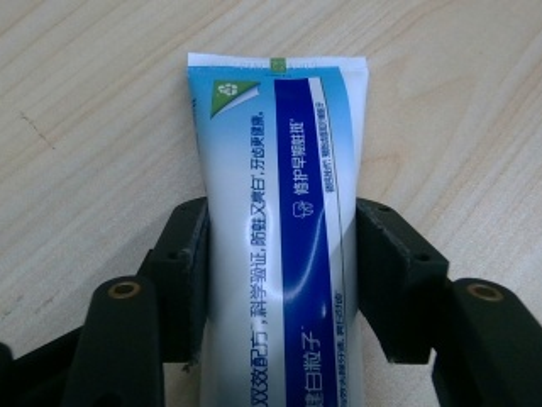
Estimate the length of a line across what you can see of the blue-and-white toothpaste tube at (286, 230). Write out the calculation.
True size ≈ 3.4 cm
Edges: (210, 230), (354, 230)
Apparent size = 354 - 210 = 144 px
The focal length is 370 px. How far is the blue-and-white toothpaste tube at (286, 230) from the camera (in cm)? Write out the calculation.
Distance from the camera = focal length * true size / apparent size = 370 * 3.4 / 144 = 8.7 cm
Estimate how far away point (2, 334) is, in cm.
10.5
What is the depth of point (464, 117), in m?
0.12
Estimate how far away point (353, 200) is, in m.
0.09
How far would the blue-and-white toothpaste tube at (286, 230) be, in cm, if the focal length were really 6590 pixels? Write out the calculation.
Distance from the camera = focal length * true size / apparent size = 6590 * 3.4 / 144 = 155.6 cm
